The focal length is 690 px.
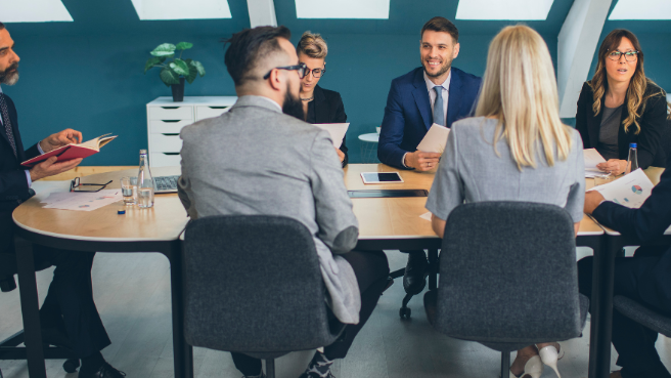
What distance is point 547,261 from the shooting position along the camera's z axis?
1.91m

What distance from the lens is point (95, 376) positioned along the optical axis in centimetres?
277

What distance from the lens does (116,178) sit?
3.26 m

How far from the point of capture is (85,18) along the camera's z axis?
21.0 ft

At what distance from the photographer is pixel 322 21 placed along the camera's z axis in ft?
20.8

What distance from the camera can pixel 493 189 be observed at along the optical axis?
2011 mm

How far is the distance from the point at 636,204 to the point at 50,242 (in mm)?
2055

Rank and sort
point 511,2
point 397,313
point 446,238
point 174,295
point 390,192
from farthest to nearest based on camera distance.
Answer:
point 511,2 > point 397,313 > point 390,192 > point 174,295 > point 446,238

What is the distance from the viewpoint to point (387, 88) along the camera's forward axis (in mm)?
6678

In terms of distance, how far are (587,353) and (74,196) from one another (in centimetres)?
232

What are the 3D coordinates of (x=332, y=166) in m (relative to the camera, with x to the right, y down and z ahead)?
(-0.01, -0.06, 1.97)

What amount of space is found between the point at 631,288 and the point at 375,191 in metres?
1.09

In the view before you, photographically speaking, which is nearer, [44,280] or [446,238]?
[446,238]

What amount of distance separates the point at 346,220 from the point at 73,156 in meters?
1.38

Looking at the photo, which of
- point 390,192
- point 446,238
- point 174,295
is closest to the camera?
point 446,238

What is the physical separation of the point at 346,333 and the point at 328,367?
439mm

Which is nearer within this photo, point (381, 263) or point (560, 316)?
point (560, 316)

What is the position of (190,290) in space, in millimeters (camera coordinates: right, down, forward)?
(-406, 286, 1996)

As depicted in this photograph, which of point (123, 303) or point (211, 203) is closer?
point (211, 203)

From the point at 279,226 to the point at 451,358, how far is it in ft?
4.98

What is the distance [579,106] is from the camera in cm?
352

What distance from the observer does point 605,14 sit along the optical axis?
5.73 meters

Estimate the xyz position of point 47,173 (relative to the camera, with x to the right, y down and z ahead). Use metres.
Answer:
(-1.13, -0.06, 2.84)
